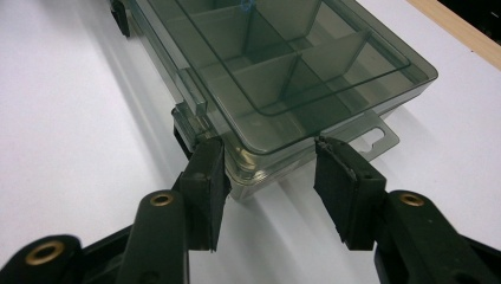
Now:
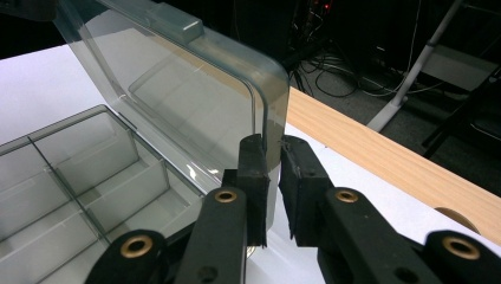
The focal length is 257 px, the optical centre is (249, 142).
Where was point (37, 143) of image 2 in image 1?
out of view
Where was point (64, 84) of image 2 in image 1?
out of view
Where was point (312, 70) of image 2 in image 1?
hidden
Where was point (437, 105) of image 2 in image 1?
out of view
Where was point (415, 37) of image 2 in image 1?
out of view
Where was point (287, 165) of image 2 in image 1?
on the gripper
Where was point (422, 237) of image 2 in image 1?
out of view
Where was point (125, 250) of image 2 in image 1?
on the gripper
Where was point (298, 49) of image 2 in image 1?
out of view
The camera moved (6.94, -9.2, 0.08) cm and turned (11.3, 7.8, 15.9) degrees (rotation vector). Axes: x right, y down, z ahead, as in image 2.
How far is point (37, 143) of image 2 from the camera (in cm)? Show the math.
In image 1: out of view, so can't triangulate
Depth by eye ≈ 21.4 cm
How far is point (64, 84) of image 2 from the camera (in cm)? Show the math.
In image 1: out of view, so can't triangulate
Depth by eye ≈ 32.8 cm
